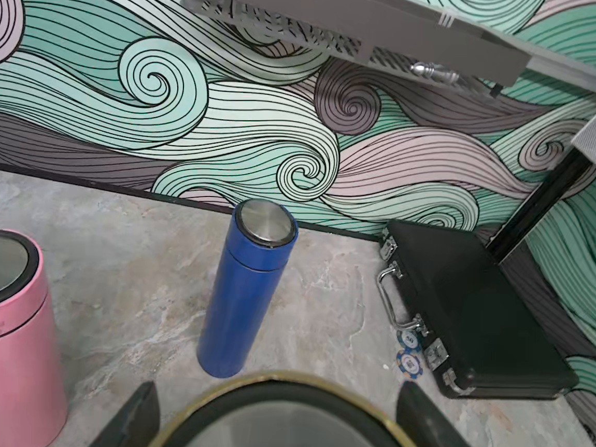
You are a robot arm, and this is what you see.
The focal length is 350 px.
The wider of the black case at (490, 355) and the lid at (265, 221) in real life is the black case.
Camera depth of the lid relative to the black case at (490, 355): closer.
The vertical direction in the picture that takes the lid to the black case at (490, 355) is down.
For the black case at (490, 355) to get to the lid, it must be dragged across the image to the left.
